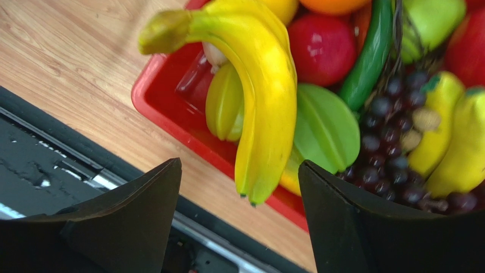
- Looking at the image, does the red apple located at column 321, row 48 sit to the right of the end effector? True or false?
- true
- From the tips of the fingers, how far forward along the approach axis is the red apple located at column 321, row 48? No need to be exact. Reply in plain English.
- To be level with the red apple located at column 321, row 48, the gripper must still advance 5 in.
